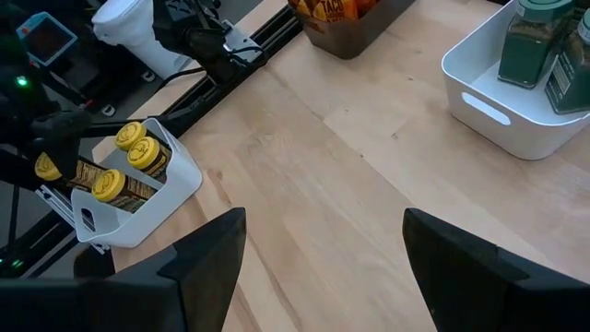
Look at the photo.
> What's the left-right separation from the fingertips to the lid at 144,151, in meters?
0.23 meters left, roughly.
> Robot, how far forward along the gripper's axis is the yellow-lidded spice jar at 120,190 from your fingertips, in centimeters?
Looks like 29 centimeters.
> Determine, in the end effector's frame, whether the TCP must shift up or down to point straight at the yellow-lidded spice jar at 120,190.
Move the gripper down.
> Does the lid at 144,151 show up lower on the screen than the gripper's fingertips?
No.
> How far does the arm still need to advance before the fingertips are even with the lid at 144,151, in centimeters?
Around 32 centimeters forward.
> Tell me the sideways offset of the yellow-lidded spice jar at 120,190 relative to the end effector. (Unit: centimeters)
About 26 centimeters left.
